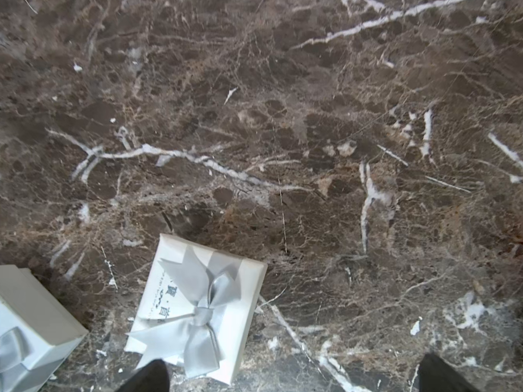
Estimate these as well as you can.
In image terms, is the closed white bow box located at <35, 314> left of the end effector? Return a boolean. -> True
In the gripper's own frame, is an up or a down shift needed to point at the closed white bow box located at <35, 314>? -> Down
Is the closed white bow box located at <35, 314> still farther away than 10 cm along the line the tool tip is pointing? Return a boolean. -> False
